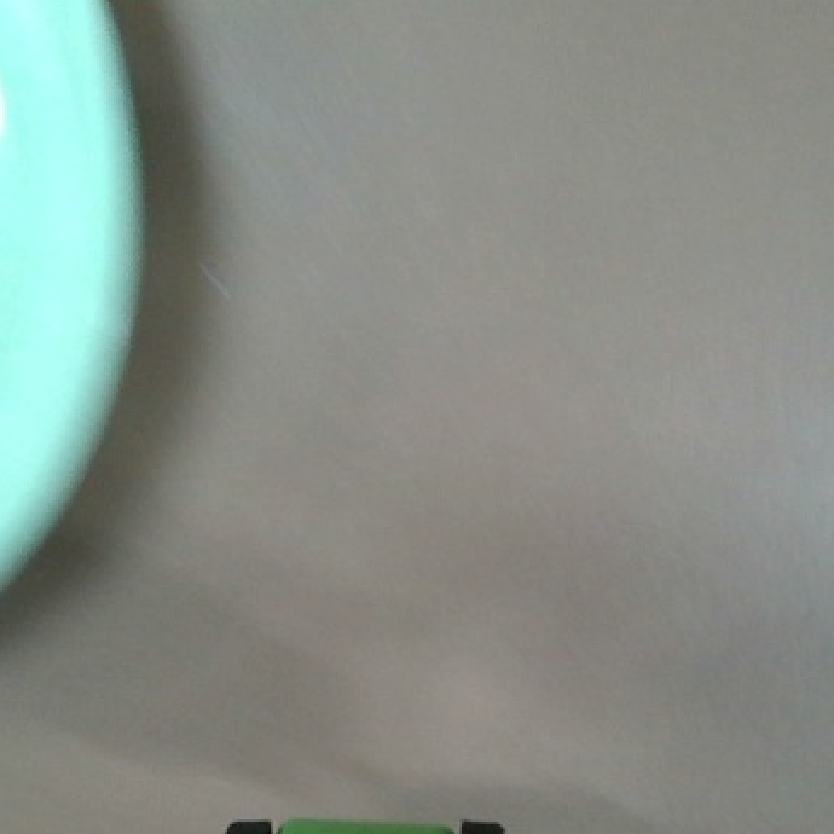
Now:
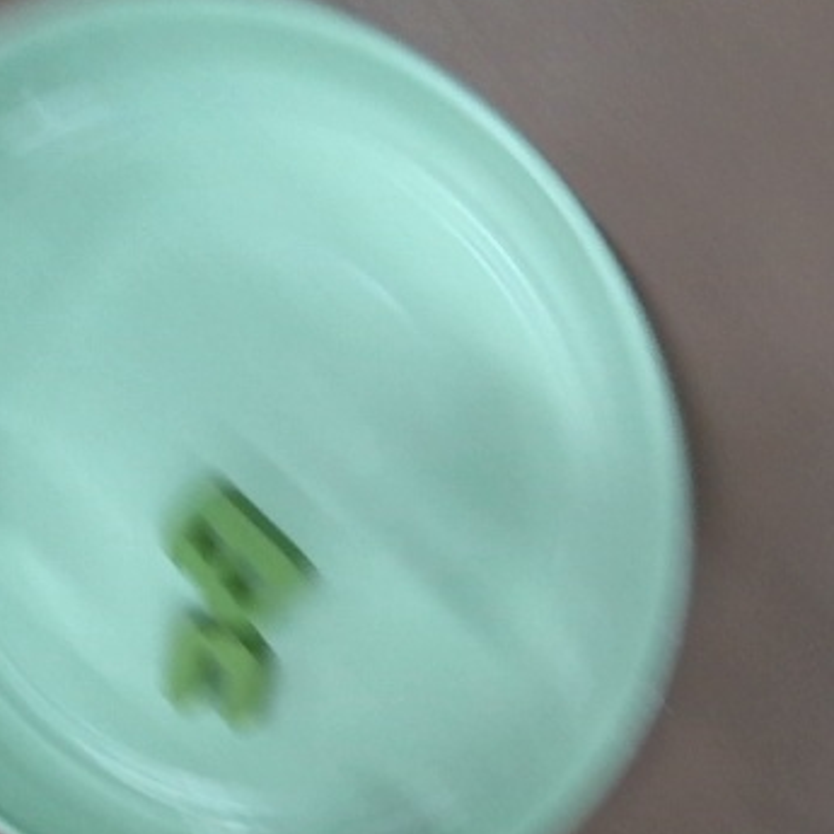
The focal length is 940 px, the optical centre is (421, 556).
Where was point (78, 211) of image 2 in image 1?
out of view
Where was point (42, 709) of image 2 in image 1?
out of view
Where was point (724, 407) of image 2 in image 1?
out of view
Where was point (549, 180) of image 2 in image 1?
out of view
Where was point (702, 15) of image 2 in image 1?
out of view
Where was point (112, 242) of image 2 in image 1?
out of view
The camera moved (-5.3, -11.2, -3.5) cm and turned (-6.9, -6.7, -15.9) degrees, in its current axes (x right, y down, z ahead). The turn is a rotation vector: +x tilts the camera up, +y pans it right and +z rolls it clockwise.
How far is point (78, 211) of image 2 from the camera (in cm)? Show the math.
Same point in image 1: out of view, so can't triangulate
Estimated depth ≈ 19.9 cm
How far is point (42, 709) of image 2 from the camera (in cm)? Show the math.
Same point in image 1: out of view, so can't triangulate
Estimated depth ≈ 23.8 cm
